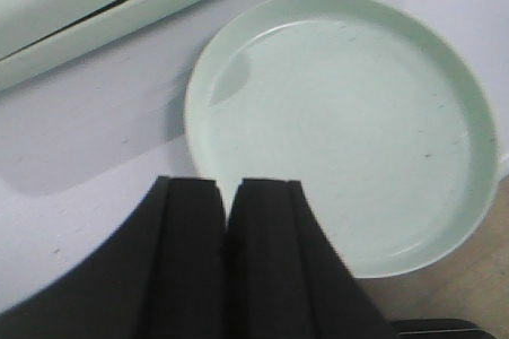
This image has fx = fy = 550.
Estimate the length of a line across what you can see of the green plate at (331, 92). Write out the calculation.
True size ≈ 18.8 cm
Opposite edges: (206, 47), (489, 205)
Size in pixels = √((489 − 206)² + (205 − 47)²) = 324 px
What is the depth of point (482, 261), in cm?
114.1
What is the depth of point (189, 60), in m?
0.37
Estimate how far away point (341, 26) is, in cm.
38.0
